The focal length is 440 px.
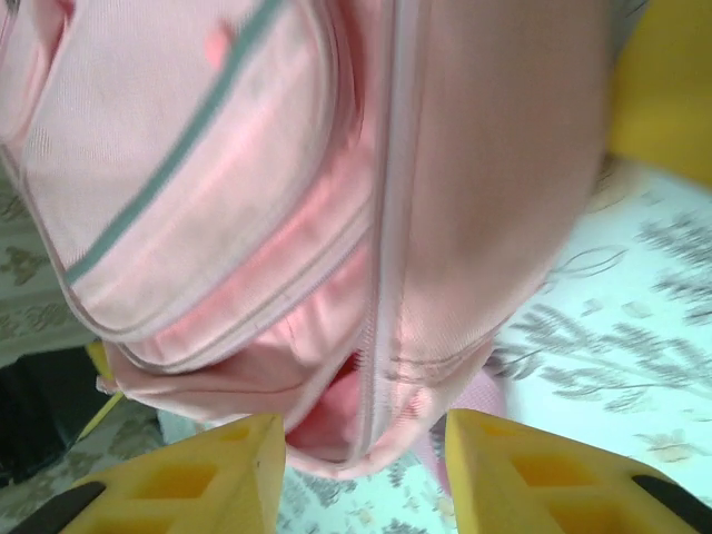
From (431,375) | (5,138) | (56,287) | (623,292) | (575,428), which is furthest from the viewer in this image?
(56,287)

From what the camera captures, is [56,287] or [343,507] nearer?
[343,507]

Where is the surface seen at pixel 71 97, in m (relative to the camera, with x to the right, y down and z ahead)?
(-0.152, -0.090, 0.228)

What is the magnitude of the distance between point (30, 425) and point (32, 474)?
0.027 metres

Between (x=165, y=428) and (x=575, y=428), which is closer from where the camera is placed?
(x=575, y=428)

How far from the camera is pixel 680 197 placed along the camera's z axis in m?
0.126

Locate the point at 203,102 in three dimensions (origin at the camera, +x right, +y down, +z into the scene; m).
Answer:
(-0.064, -0.067, 0.177)

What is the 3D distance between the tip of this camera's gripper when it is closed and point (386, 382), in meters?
0.026

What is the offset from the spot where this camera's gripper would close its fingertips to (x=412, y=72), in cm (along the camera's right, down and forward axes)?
(1.1, -7.9, 0.4)

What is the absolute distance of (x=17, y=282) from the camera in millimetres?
524

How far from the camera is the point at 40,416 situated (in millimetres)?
249

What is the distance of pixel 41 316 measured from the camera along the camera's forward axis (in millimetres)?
542

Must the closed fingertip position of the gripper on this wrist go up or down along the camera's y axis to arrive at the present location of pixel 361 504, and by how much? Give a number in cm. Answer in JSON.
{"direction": "down", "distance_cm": 12.1}

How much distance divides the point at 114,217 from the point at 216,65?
0.342 feet

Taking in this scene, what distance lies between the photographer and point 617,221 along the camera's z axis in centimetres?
13.9

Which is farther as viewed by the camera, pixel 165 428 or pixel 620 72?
pixel 165 428

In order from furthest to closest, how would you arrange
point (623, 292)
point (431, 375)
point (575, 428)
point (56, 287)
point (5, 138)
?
point (56, 287), point (5, 138), point (575, 428), point (623, 292), point (431, 375)

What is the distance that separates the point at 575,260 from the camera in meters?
0.152

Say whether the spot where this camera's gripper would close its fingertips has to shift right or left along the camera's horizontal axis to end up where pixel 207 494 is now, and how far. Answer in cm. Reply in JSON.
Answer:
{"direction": "left", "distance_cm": 2.3}

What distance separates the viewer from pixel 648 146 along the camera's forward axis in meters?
0.118

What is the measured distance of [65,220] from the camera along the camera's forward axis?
0.833ft

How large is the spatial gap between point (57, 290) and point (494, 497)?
63.6 cm

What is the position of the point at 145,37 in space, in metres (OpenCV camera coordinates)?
(-0.096, -0.103, 0.193)

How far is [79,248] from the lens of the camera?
24.6cm

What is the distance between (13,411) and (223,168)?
0.658 feet

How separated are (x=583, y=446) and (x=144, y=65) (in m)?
0.224

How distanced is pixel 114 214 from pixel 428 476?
0.216 meters
